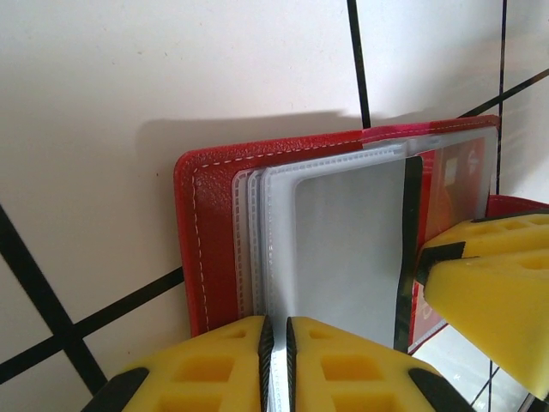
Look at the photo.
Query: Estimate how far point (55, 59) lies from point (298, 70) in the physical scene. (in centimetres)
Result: Approximately 5.7 centimeters
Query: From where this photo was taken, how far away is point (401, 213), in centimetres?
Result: Approximately 11.7 centimeters
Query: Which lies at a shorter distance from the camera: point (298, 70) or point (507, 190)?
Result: Point (298, 70)
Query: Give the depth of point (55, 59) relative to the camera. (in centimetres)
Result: Approximately 6.0 centimeters
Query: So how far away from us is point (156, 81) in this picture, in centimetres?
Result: Approximately 7.1 centimeters
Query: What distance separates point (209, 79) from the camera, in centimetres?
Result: Approximately 7.8 centimeters
